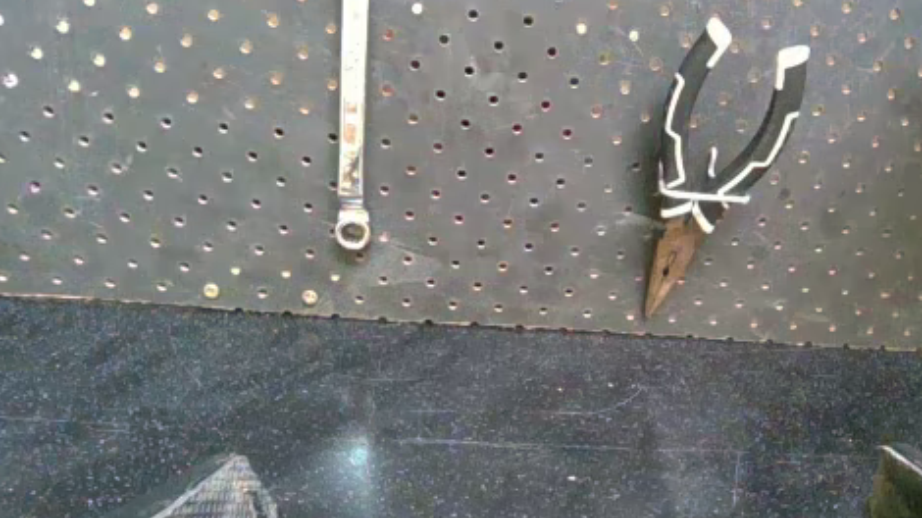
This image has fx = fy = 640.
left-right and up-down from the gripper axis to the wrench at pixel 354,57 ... left 0.104 metres, up 0.024 metres
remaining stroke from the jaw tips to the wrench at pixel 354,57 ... 0.228 metres
